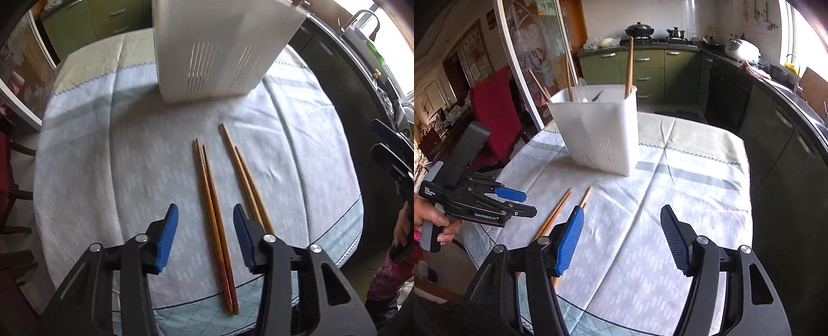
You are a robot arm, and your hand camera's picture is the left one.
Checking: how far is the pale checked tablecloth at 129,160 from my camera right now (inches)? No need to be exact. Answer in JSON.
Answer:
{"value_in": 7}
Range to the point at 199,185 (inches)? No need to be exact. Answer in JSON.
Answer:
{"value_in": 7}
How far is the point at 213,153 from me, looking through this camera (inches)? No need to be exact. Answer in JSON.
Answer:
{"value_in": 7}
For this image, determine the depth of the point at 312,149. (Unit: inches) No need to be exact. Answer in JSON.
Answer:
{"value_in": 9}
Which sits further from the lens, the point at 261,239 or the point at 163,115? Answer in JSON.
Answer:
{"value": "point at 163,115"}
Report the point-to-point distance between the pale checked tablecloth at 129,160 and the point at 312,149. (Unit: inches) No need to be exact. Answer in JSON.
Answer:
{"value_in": 11}
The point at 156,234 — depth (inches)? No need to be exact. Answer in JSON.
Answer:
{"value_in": 3}
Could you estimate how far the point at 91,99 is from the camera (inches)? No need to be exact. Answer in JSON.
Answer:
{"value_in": 7}
